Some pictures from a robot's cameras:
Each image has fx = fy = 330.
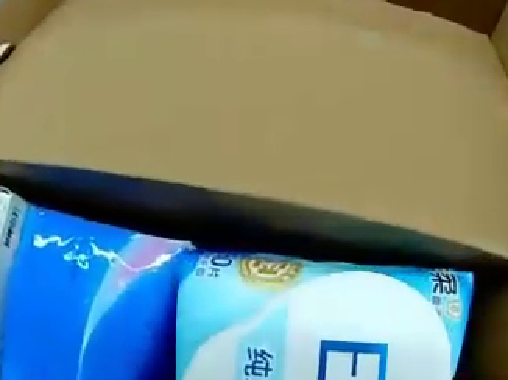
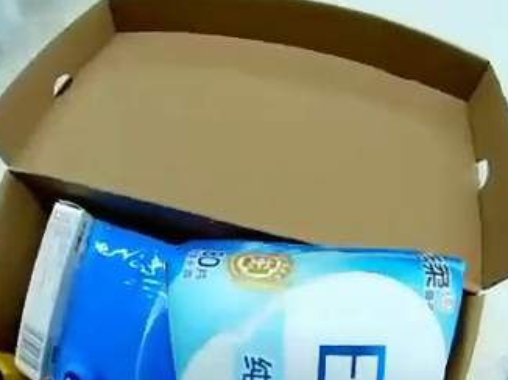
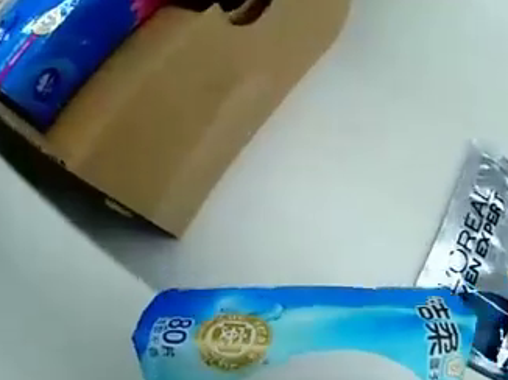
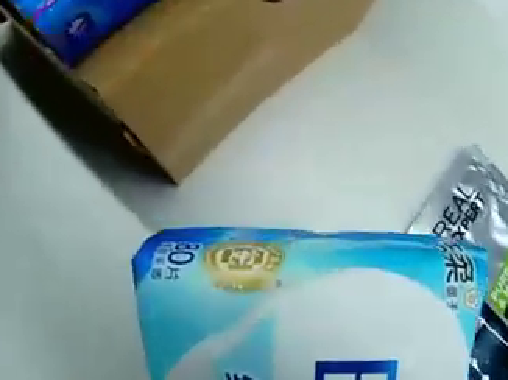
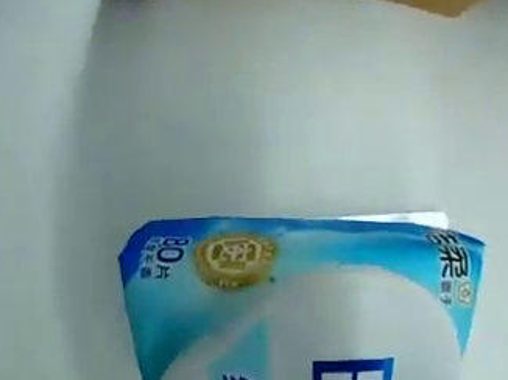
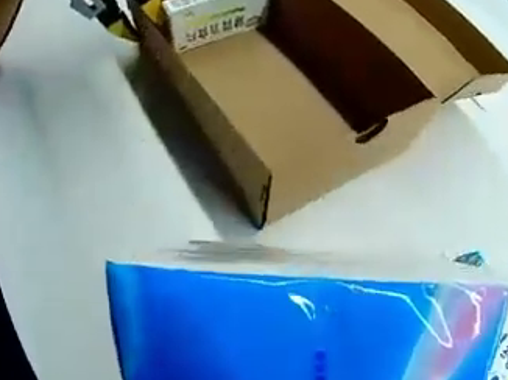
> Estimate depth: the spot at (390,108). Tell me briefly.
About 0.265 meters from the camera.
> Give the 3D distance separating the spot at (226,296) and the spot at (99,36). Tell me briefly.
I get 0.441 meters.
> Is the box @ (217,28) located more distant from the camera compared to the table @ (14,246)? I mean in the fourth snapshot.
nope
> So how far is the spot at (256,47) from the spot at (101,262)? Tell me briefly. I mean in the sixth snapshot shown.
The distance is about 0.277 meters.
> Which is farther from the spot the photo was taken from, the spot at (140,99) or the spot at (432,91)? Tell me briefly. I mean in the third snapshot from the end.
The spot at (432,91) is deeper.
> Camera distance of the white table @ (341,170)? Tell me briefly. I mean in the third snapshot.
0.163 meters or so.
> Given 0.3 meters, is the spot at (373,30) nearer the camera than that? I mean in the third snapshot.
yep
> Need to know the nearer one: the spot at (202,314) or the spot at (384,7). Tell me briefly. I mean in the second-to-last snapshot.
The spot at (202,314) is closest.
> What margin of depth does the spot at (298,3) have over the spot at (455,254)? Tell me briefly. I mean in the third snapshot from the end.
Around 0.064 meters deeper.
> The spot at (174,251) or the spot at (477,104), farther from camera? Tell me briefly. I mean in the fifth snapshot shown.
That would be the spot at (477,104).
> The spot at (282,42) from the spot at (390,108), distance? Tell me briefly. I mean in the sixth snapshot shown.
0.162 meters
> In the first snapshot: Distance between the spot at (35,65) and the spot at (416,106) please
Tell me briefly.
Best guess: 0.186 meters.
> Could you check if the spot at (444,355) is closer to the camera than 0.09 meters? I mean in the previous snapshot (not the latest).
yep
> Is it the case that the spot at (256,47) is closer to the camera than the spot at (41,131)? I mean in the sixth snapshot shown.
nope
